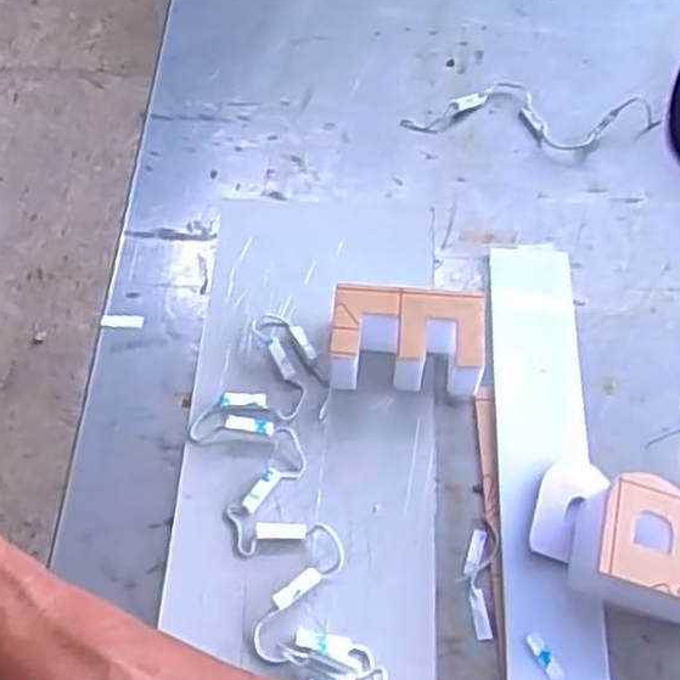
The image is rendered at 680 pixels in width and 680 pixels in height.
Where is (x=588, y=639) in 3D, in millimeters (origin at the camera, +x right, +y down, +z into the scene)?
(123, 148, 428)

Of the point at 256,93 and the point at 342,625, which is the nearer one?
the point at 342,625

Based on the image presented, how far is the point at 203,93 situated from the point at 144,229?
0.401 feet

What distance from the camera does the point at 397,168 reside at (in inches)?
22.77

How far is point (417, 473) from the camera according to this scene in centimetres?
47.0

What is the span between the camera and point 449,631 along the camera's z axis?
1.423ft

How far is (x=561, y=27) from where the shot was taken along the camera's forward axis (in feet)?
2.144

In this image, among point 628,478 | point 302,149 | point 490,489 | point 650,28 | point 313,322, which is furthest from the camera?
point 650,28

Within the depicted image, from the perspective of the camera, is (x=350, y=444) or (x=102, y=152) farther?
(x=102, y=152)

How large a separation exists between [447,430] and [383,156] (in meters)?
0.204

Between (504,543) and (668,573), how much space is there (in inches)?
3.21

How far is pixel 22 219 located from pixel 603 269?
3.971ft

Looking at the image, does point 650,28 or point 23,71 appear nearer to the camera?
point 650,28

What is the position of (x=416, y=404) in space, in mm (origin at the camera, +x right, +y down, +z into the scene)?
(44, 37, 491)

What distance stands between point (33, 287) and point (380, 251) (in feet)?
3.392

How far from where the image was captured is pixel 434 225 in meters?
0.550

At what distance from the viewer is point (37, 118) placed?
161.2 centimetres

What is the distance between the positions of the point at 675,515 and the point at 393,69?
37.1 cm

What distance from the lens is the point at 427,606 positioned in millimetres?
438

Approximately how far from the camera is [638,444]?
483 millimetres

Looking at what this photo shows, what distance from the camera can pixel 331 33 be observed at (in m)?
0.639

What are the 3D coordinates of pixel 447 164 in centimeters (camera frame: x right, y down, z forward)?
(7.3, -12.0, 58.3)

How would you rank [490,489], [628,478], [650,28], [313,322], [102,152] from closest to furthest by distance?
1. [628,478]
2. [490,489]
3. [313,322]
4. [650,28]
5. [102,152]
